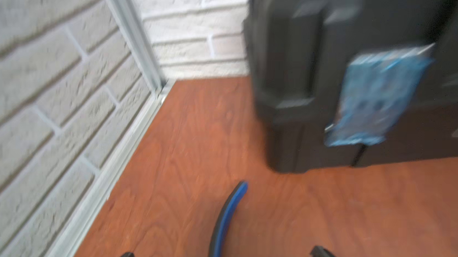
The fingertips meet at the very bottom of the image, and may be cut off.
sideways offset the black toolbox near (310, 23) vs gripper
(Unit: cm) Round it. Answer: 5 centimeters right
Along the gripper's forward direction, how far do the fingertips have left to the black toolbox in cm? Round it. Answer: 7 centimeters
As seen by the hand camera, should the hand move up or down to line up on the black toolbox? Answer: up
